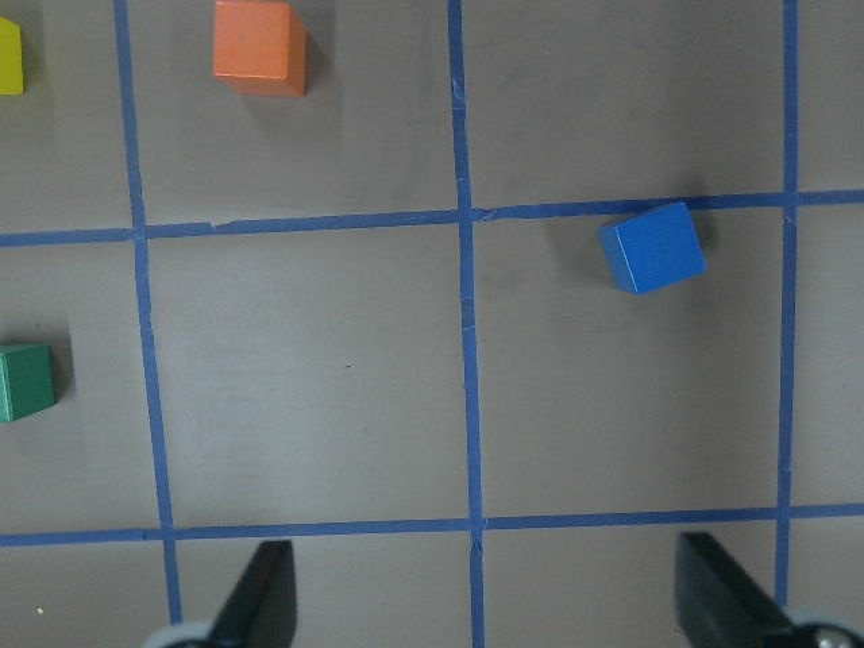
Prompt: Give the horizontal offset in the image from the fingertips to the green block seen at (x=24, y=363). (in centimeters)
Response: 31.2 centimeters left

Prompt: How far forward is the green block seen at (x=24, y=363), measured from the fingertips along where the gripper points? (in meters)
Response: 0.297 meters

